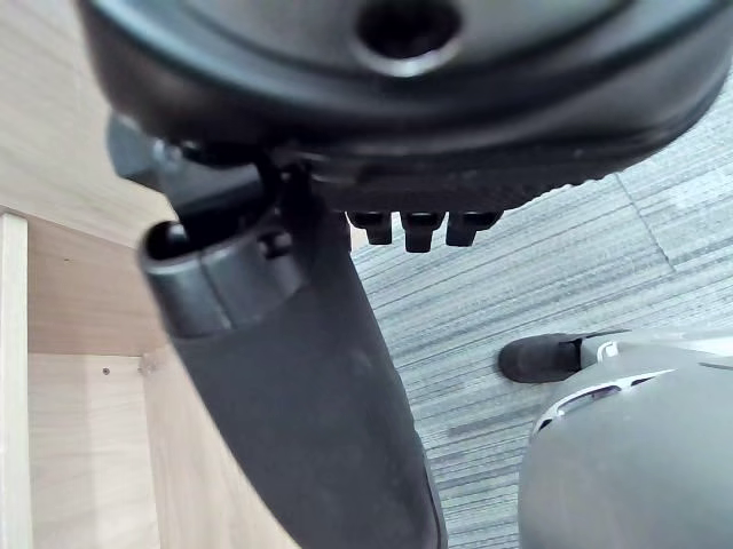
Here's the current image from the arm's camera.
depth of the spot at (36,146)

25 centimeters

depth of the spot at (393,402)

7 centimeters

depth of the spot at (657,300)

50 centimeters

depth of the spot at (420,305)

62 centimeters

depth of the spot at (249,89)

4 centimeters

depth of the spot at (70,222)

32 centimeters

